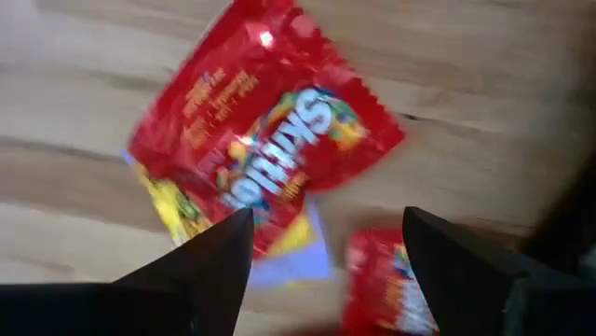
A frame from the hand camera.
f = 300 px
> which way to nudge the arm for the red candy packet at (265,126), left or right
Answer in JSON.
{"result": "left"}
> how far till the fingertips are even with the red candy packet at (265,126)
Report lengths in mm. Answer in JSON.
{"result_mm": 14}
